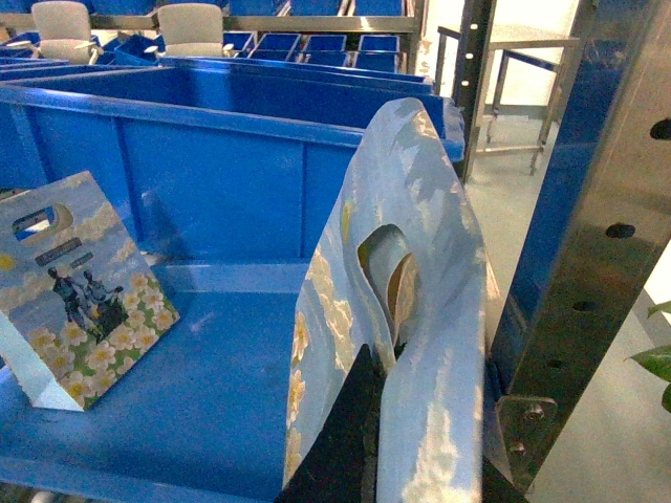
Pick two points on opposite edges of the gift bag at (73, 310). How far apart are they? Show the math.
True span ≈ 15.2 cm
Opposite edges: (6, 199), (116, 379)
Span in pixels = √((116 − 6)² + (379 − 199)²) = 211 px
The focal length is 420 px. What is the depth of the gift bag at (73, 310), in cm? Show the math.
Depth = focal length × true span / span in pixels = 420 × 15.2 / 211 = 30.3 cm
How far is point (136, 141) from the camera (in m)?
0.408
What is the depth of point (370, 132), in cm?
12.9
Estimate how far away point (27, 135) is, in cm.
42.5
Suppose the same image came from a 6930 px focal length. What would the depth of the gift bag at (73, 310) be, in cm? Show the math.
Depth = focal length × true span / span in pixels = 6930 × 15.2 / 211 = 499.2 cm
